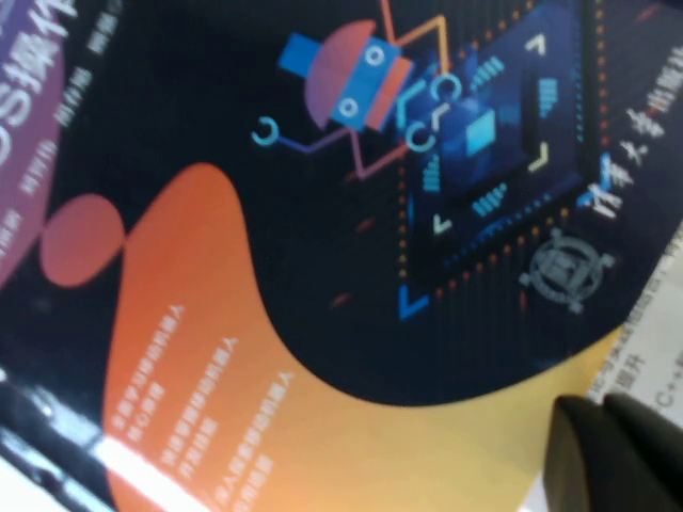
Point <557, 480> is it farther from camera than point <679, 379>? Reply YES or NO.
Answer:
NO
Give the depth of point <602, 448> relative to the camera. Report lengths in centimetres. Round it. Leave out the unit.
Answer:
9
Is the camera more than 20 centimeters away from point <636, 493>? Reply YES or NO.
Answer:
NO
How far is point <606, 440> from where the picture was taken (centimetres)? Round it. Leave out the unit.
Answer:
10
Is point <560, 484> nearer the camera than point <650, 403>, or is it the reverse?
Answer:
point <560, 484>
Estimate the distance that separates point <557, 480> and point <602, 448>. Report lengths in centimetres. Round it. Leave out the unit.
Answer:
2
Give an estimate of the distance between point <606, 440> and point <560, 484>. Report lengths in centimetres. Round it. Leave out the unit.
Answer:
2
